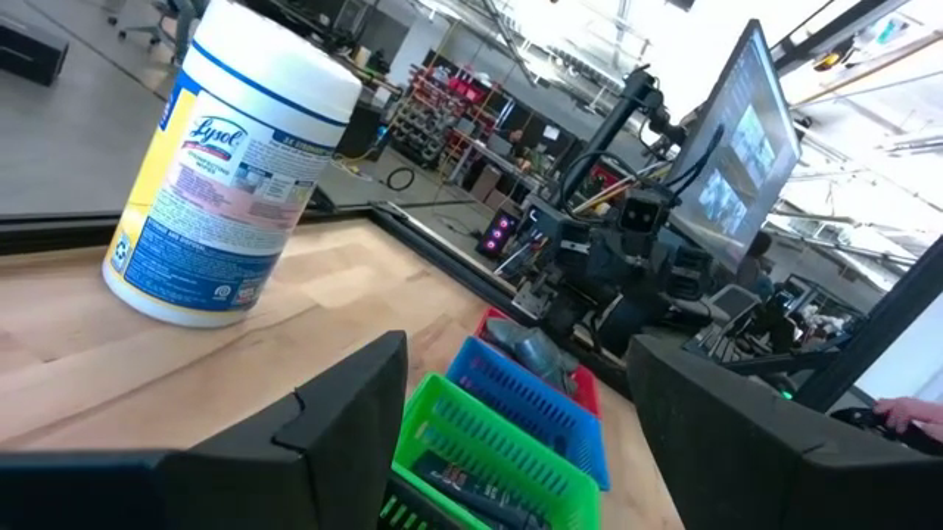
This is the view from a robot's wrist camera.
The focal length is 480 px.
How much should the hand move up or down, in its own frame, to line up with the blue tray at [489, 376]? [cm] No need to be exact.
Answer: 17cm down.
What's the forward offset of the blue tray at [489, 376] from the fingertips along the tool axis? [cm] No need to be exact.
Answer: 26cm.
